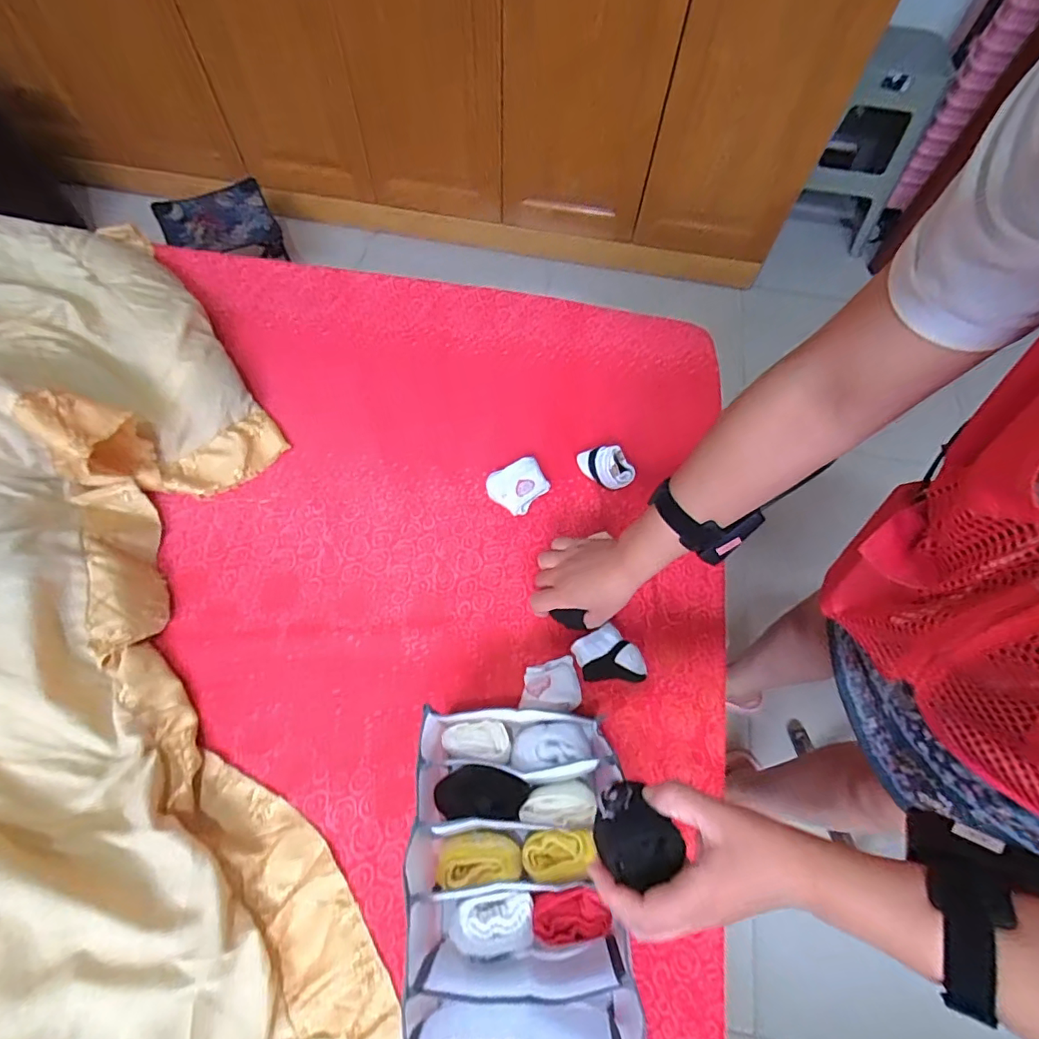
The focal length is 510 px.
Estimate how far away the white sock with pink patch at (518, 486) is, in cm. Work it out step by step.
Edges: (489, 498), (541, 469)
Physical size ~ 8.1 cm
Size in the image = sqrt((541 - 489)**2 + (498 - 469)**2) = 60 px
Depth = focal length * physical size / size in the image = 510 * 8.1 / 60 = 68.8 cm
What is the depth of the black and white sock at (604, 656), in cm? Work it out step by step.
Edges: (571, 653), (641, 653)
Physical size ~ 8.0 cm
Size in the image = 641 - 571 = 70 px
Depth = focal length * physical size / size in the image = 510 * 8.0 / 70 = 58.3 cm
